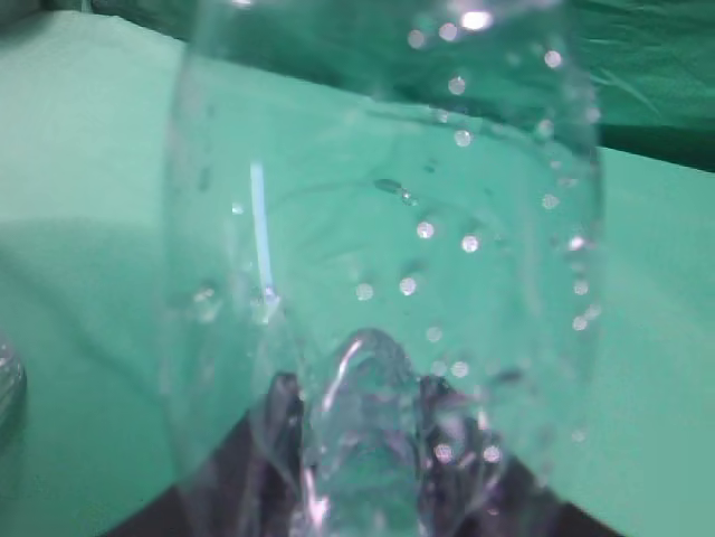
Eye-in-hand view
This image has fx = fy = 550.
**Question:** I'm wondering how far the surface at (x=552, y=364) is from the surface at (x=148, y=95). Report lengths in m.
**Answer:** 0.463 meters.

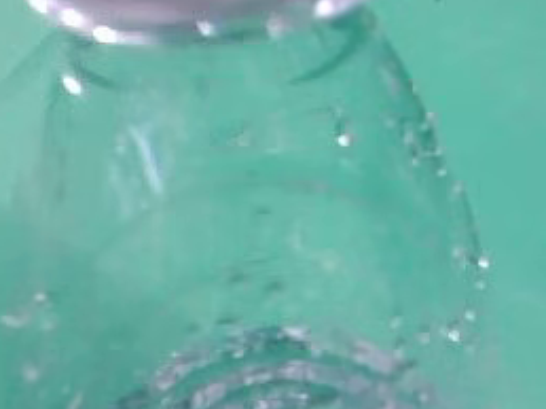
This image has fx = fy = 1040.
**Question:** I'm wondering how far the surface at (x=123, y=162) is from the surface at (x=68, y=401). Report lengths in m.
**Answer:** 0.113 meters.

